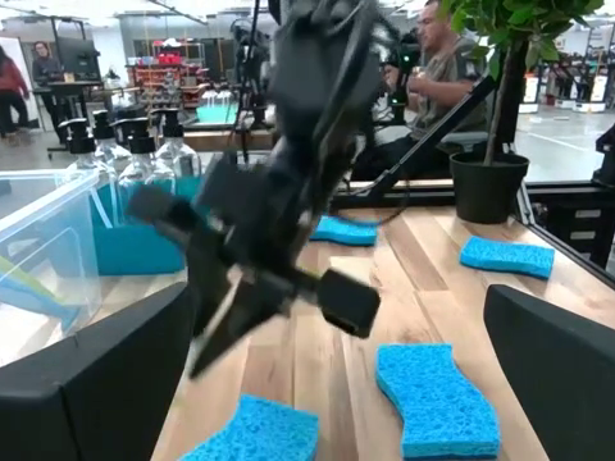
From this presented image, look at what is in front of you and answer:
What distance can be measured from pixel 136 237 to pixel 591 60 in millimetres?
4901

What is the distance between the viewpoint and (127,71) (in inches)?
170.07

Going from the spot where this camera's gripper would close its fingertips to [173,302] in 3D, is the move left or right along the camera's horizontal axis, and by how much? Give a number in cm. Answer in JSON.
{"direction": "left", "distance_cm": 4.0}

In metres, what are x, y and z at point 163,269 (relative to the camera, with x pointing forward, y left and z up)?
(0.545, 0.189, -0.051)

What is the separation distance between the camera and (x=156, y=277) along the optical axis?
21.28 inches

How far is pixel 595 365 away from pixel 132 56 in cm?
494.8

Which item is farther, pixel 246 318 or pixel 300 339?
pixel 300 339

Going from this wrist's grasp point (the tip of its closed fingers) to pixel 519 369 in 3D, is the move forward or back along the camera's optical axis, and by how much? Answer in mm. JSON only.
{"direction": "back", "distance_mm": 18}

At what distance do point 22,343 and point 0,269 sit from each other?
0.075 meters

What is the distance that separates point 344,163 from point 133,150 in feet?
1.063

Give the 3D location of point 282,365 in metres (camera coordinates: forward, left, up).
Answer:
(0.368, 0.022, -0.120)

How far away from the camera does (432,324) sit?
42.1 cm

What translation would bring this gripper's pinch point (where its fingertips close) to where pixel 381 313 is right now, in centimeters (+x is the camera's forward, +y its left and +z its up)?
(33.6, -6.8, -6.9)

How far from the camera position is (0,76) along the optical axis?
164.32 inches

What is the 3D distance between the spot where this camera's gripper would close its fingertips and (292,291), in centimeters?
16.3

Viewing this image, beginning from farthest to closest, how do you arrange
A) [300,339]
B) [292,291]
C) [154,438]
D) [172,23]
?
[172,23] → [300,339] → [292,291] → [154,438]

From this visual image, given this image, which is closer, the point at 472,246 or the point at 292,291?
the point at 292,291

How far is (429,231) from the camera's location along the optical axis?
0.665m

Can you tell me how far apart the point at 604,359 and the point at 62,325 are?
0.447m

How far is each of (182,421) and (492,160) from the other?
23.74 inches

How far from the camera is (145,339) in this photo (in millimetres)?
80

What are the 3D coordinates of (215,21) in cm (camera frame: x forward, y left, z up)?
(419.6, 92.5, 211.6)

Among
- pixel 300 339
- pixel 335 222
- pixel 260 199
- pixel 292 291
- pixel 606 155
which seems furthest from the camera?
pixel 606 155

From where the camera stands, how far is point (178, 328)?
9.5 cm

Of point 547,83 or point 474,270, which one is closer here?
point 474,270

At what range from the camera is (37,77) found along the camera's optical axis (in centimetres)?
426.1

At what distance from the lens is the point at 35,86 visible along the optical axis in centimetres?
428.3
